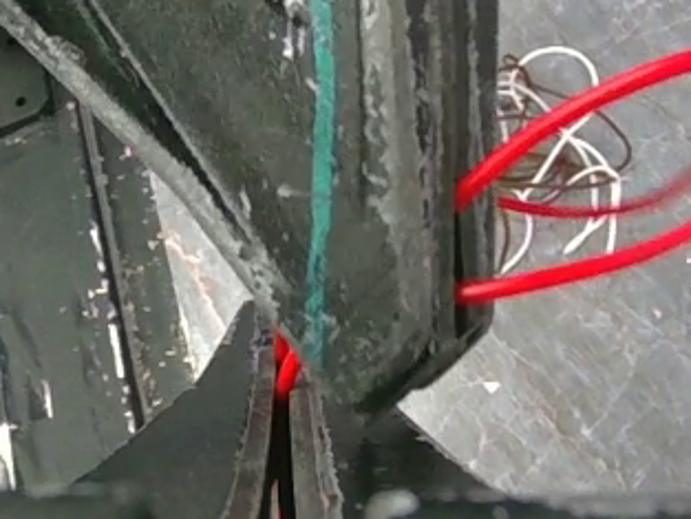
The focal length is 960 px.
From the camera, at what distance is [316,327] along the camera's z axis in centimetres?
9.2

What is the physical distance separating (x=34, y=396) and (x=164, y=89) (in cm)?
37.8

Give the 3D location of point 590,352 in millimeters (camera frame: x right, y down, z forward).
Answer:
(100, 37, 399)

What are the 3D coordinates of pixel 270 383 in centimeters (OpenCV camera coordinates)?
(-0.9, 1.4, 10.8)

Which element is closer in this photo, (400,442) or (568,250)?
(400,442)

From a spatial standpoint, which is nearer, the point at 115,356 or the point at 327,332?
the point at 327,332

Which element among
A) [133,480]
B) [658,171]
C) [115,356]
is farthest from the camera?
[115,356]

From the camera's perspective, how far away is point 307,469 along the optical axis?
0.275 ft

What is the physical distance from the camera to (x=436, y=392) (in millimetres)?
408

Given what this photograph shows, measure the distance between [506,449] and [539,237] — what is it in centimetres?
9.1

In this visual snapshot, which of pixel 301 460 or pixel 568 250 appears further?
pixel 568 250

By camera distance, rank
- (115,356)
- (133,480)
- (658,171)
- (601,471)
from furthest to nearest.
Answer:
(115,356), (658,171), (601,471), (133,480)

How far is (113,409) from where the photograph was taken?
438mm

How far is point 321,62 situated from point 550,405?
0.330 metres

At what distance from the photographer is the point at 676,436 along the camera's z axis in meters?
0.382

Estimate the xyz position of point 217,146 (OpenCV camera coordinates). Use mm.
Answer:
(-13, -12, 97)

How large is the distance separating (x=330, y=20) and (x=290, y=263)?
2.3cm

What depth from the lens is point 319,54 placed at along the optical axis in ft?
0.284

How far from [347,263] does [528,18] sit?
391mm

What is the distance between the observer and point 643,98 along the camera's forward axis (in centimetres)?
42.7

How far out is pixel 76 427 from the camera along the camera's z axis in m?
0.438

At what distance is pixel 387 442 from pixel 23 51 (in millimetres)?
464

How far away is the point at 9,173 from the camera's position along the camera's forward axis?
0.487 metres
